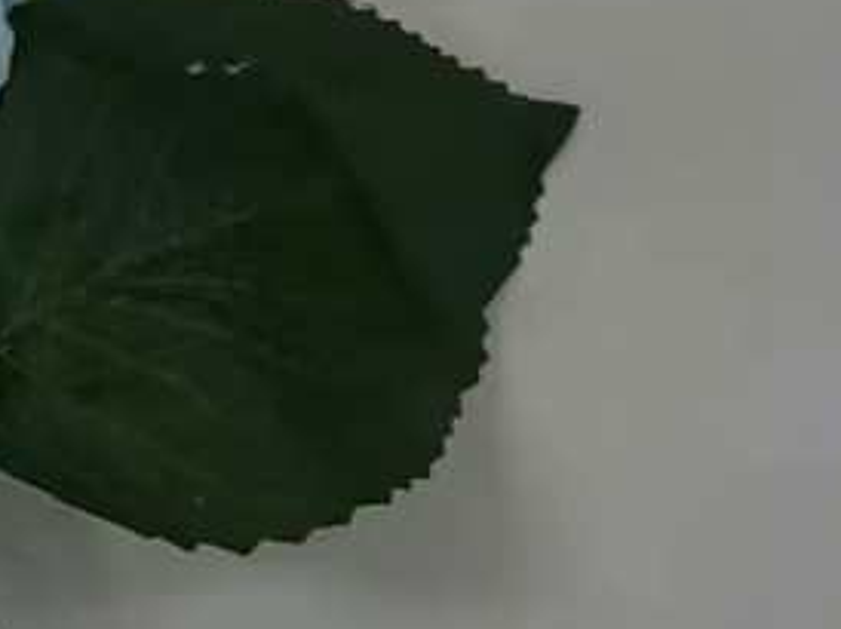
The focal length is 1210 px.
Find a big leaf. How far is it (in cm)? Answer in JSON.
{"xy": [121, 280], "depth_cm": 16.0}
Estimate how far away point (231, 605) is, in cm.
19.9
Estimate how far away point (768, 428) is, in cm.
18.4
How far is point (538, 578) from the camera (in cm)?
18.9
